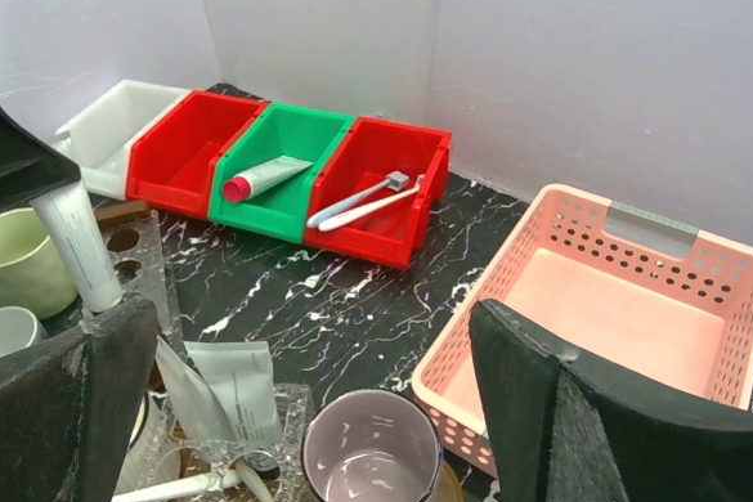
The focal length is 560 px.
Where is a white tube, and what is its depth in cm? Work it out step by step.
Pixel: (63, 206)
Endpoints: (63, 258), (100, 238)
Size in the image = sqrt((100 - 63)**2 + (258 - 238)**2) = 42 px
Physical size ~ 3.1 cm
Depth = focal length * physical size / size in the image = 560 * 3.1 / 42 = 41.3 cm
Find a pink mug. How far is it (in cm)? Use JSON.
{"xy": [371, 451], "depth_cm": 41.5}
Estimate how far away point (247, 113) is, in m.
0.742
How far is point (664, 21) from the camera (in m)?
0.502
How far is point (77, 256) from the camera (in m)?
0.431
